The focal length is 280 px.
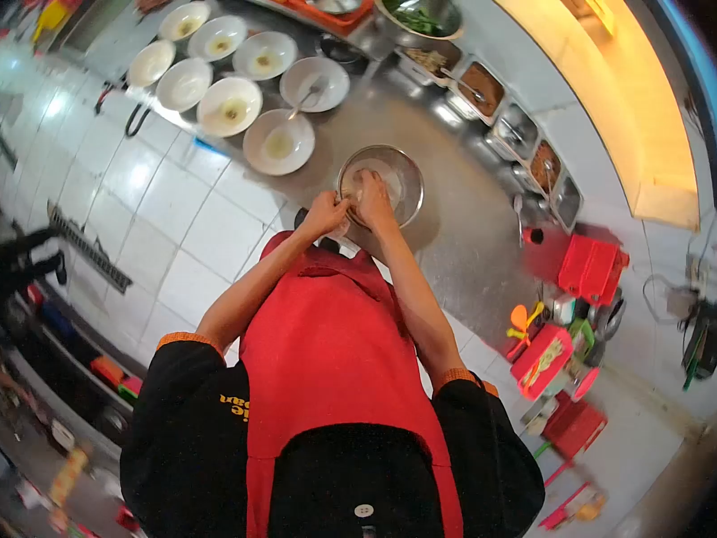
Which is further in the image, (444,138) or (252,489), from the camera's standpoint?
(444,138)

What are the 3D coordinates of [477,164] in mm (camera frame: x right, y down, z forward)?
(366, -317, 745)

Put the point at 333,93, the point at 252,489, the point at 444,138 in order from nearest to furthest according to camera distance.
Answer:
1. the point at 252,489
2. the point at 333,93
3. the point at 444,138

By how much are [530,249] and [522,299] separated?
0.608 feet

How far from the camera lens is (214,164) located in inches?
50.73

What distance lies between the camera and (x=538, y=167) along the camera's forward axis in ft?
2.222

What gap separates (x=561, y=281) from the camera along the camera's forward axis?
33.94 inches

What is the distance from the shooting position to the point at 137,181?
3.973ft

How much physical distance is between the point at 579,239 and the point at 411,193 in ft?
2.310

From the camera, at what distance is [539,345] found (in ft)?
3.119

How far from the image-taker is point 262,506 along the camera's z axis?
130 mm

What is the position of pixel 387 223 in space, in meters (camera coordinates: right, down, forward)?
(0.057, -0.088, 0.529)

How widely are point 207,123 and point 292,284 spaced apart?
0.485 metres

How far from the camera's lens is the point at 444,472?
192 mm

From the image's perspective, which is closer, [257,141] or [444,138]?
[257,141]

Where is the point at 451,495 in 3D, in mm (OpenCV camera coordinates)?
(84, 195, 170)

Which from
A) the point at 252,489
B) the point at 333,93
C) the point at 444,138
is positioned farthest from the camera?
the point at 444,138

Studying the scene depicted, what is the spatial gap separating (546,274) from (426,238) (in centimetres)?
58.2

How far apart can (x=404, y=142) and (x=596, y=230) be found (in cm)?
76.9

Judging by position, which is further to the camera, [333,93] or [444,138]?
[444,138]

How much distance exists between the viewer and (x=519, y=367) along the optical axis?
94.7 centimetres

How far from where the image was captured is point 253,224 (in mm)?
1411

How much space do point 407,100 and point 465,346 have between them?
1.890 m
